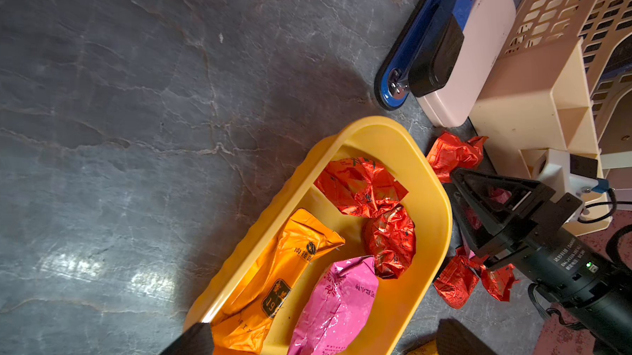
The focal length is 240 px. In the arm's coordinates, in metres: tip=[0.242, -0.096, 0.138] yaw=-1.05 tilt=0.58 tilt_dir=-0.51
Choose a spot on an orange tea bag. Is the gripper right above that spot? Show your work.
Orange tea bag: pixel (278, 278)
Going straight down, the gripper lands at: (261, 247)
Gap right in the picture ≈ 0.012 m
Gap up in the picture ≈ -0.027 m
Picture right, in the arm's axes = (cos(yaw), sin(yaw)) = (cos(-1.05), sin(-1.05)) = (0.498, -0.867)
Picture up, in the arm's axes = (-sin(yaw), cos(yaw)) = (0.867, 0.498)
Move = gap right × picture right + gap up × picture up = 0.012 × (0.498, -0.867) + (-0.027) × (0.867, 0.498) = (-0.017, -0.024) m
Goal = tip + move = (0.242, -0.096) + (-0.017, -0.024) = (0.225, -0.120) m
Length of the move = √((-0.017)² + (-0.024)²) = 0.029 m
Lined up (within 0.02 m)? 0.029 ≥ 0.02, so no
